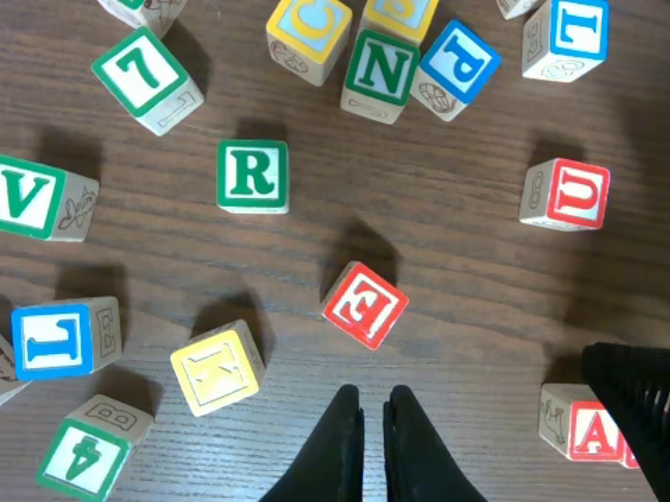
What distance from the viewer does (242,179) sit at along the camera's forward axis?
20.0 centimetres

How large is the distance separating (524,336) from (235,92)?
0.646ft

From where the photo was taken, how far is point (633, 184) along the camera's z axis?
24.2cm

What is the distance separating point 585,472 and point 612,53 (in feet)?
0.770

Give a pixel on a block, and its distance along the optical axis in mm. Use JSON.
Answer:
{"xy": [588, 427], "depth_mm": 210}

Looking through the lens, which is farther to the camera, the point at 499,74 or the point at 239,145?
the point at 499,74

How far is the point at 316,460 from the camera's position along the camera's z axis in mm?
66

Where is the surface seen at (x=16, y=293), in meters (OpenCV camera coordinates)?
(-0.150, 0.020, 0.225)

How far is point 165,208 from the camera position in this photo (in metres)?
0.228

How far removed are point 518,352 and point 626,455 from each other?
6.9cm

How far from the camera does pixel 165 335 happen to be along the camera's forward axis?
0.749ft

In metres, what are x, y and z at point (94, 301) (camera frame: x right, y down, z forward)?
(-0.104, 0.022, 0.205)

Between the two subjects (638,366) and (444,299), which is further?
(444,299)

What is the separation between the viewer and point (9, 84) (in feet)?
0.736

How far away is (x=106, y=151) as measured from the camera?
0.227m

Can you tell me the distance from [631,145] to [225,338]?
238mm

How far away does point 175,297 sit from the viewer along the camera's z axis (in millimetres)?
229

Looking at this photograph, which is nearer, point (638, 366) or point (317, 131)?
point (638, 366)
